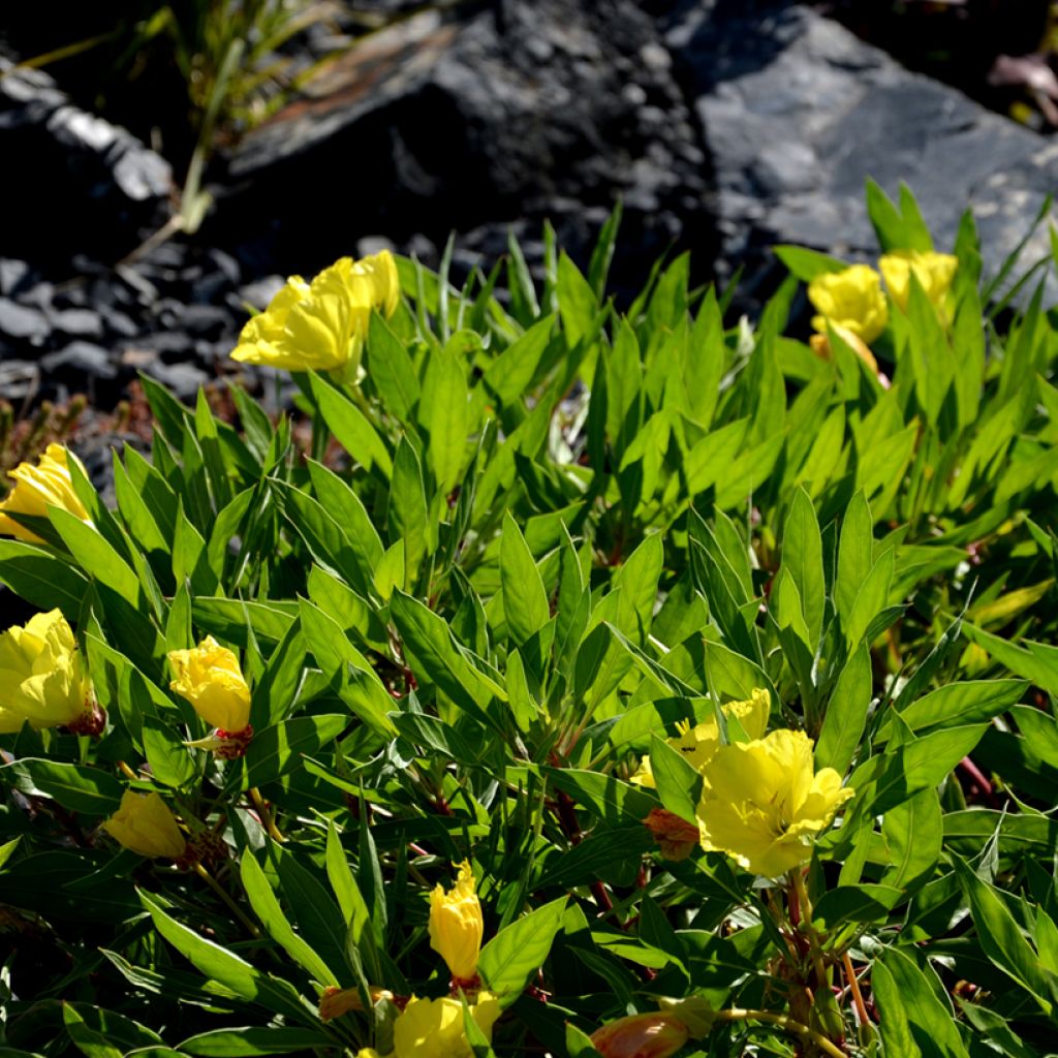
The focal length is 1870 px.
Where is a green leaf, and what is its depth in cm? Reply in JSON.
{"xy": [228, 967], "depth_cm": 76.3}
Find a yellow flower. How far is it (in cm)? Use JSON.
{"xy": [322, 317], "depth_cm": 101.2}
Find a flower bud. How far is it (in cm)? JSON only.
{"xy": [457, 925], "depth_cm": 73.2}
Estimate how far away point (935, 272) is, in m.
1.214
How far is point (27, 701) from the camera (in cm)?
82.3
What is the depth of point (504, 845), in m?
0.828
